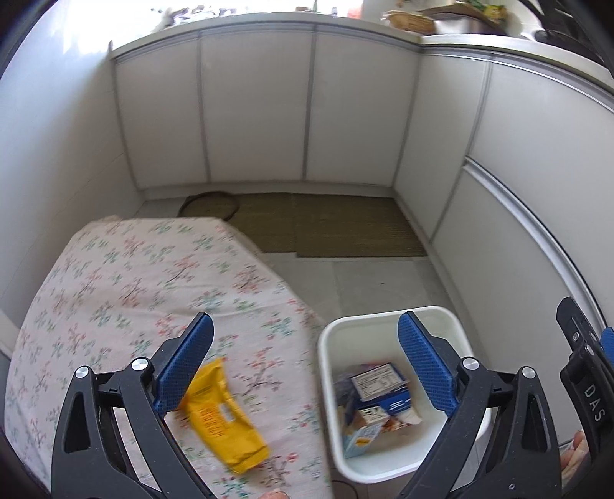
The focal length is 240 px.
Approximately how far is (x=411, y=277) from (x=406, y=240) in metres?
0.187

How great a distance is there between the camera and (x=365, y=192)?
3.336ft

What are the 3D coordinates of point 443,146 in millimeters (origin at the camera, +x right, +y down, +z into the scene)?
(419, -323, 592)

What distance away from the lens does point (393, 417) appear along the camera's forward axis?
0.349 meters

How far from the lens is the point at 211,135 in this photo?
772 millimetres

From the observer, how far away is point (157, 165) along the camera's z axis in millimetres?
819

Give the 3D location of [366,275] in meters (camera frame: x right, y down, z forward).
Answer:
(0.183, 0.075, 0.712)

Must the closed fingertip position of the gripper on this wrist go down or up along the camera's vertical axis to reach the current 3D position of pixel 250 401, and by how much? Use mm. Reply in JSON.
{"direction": "down", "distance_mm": 132}

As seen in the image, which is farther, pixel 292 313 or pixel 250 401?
pixel 292 313

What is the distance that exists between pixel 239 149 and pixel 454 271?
2.794 ft

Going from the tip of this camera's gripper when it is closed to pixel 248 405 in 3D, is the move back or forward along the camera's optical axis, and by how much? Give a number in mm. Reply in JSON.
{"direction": "forward", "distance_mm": 85}

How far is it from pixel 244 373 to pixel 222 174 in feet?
2.775

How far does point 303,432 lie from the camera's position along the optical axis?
0.645 feet

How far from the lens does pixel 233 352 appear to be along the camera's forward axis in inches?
10.33

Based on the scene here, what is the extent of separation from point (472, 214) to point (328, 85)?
0.626 metres

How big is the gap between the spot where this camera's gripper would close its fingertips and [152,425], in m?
0.101

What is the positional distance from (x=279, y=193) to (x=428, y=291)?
71.0cm

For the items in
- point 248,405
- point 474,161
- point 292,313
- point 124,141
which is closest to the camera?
point 248,405

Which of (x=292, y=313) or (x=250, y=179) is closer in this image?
(x=292, y=313)

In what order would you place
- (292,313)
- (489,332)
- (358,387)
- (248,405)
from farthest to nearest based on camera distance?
(489,332)
(358,387)
(292,313)
(248,405)

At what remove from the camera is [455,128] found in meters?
0.514

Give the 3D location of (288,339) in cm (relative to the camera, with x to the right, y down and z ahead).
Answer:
(-2.4, 11.1, 28.3)

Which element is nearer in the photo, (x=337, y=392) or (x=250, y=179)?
(x=337, y=392)

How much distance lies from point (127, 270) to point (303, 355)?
326 millimetres

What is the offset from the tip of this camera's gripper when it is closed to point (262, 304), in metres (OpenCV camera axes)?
(-0.062, 0.039, 0.191)

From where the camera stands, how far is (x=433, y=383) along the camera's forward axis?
0.225ft

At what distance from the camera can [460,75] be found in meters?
0.422
